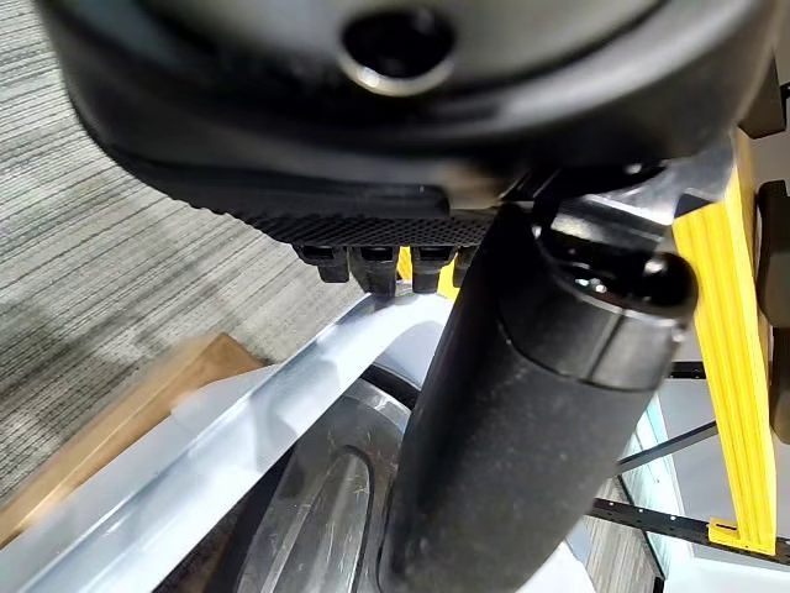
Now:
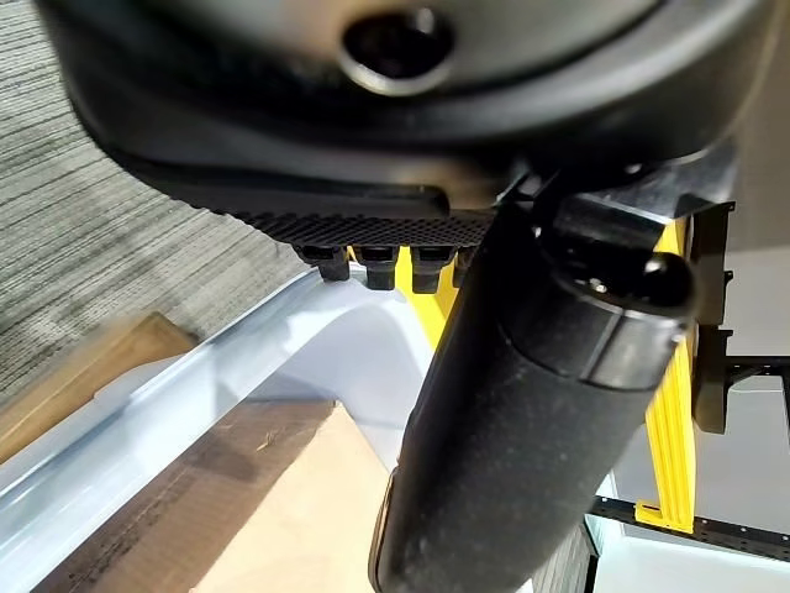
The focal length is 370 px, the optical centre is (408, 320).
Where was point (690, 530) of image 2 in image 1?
[772, 552]
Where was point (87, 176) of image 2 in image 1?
[158, 210]
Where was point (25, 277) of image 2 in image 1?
[107, 304]
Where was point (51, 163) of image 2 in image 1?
[127, 201]
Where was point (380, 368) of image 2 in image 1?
hidden
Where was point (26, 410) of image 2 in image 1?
[111, 427]
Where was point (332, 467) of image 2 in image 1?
hidden
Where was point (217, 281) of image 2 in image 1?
[273, 301]
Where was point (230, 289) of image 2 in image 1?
[284, 308]
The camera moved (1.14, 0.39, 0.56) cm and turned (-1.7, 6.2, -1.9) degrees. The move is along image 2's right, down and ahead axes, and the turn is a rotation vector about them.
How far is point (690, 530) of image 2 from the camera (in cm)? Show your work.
Same point in image 1: (772, 552)
Lens distortion: too large to triangulate
Depth by eye: about 64.3 cm
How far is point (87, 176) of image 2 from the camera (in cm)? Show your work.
Same point in image 1: (158, 210)
Lens distortion: small
With the camera's turn undone = (158, 210) rotated by (1.7, -6.2, 1.9) degrees = (96, 178)
Parallax in x = 96 - 87 = 9 px, too small to triangulate
Depth by eye: about 48.0 cm
